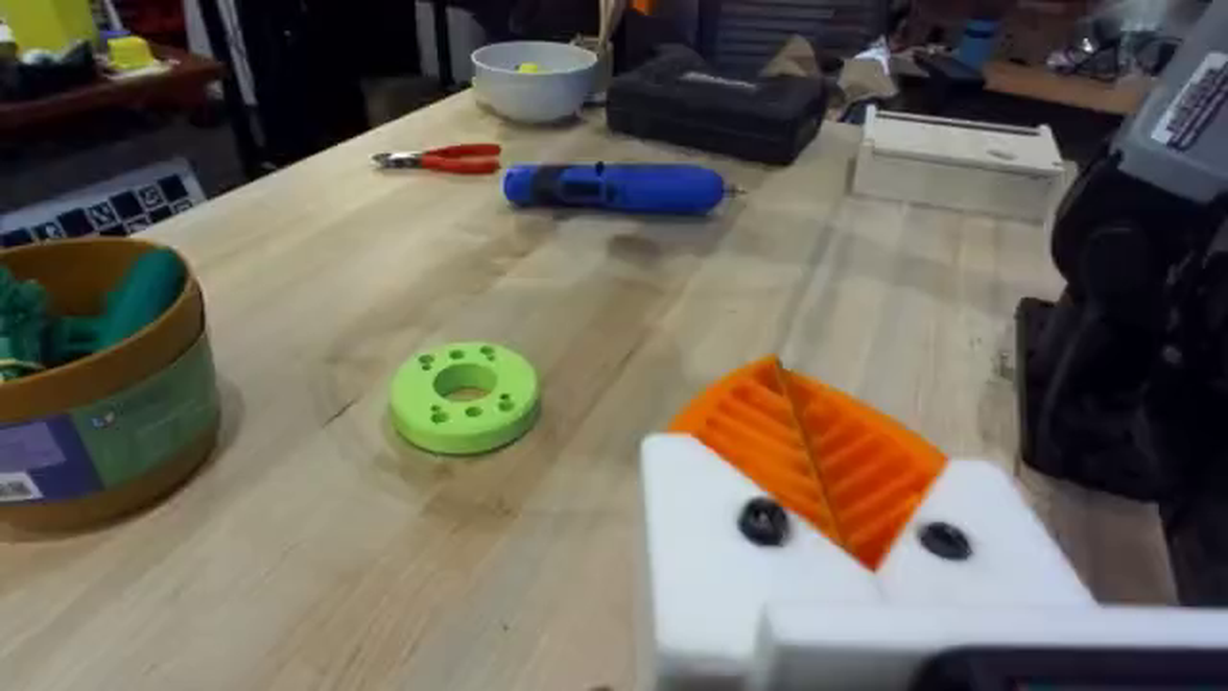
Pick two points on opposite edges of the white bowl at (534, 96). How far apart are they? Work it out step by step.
Actual span ≈ 14.2 cm
Opposite edges: (474, 81), (593, 81)
Apparent span = 593 - 474 = 119 px
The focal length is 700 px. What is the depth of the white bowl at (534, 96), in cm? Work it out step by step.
Distance = focal length * actual span / apparent span = 700 * 14.2 / 119 = 83.5 cm
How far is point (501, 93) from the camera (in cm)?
82.3
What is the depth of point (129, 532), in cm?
34.9
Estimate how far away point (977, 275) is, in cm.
59.5
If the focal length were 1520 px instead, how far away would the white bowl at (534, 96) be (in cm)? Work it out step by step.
Distance = focal length * actual span / apparent span = 1520 * 14.2 / 119 = 181.4 cm
